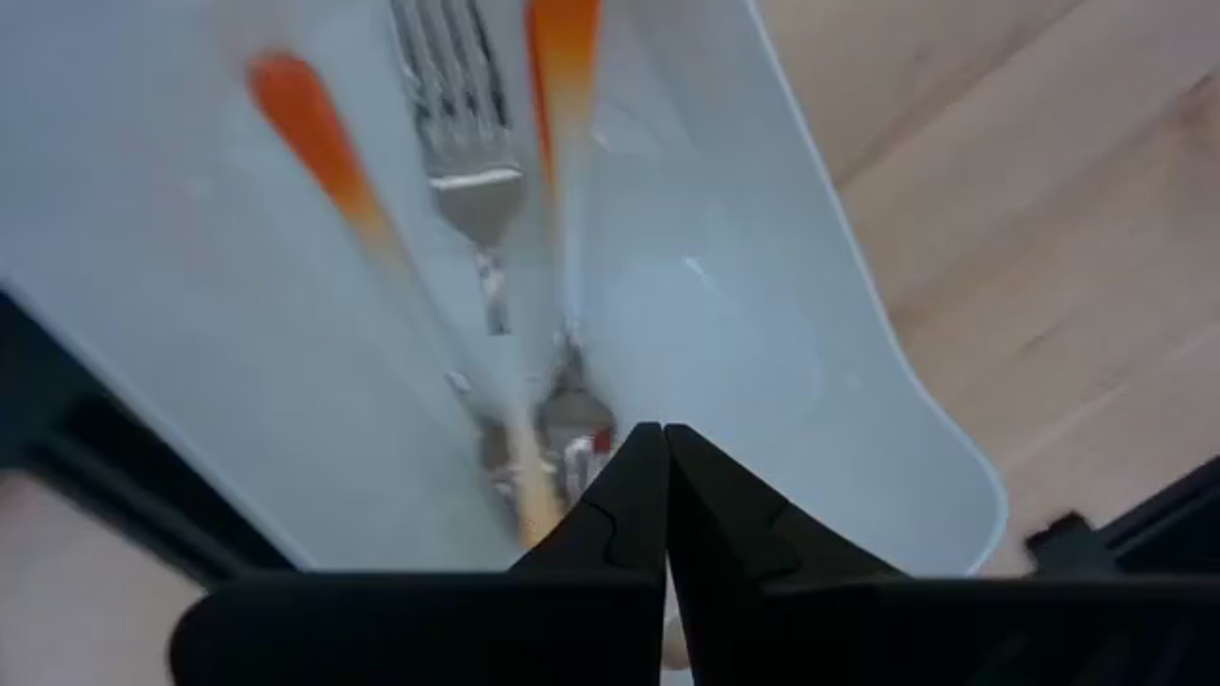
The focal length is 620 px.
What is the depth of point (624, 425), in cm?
21.5
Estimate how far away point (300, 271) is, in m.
0.183
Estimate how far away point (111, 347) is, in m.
0.179
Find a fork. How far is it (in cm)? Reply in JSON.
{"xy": [450, 75], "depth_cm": 16.7}
